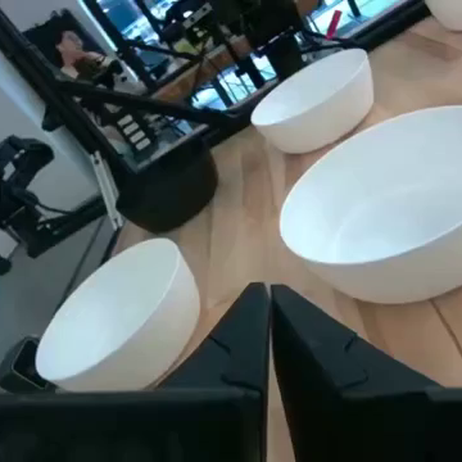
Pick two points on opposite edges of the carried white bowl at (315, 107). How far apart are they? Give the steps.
True size ≈ 13.8 cm
Edge pixels: (267, 138), (370, 70)
Size in the image = √((370 − 267)² + (138 − 70)²) = 123 px
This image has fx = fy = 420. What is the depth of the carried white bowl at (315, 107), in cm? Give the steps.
Distance = focal length × true size / size in the image = 420 × 13.8 / 123 = 47.1 cm
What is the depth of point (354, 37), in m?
0.68
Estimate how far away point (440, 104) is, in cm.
42.3
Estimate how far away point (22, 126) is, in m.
3.91
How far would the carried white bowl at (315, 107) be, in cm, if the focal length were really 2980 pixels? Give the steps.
Distance = focal length × true size / size in the image = 2980 × 13.8 / 123 = 334.3 cm
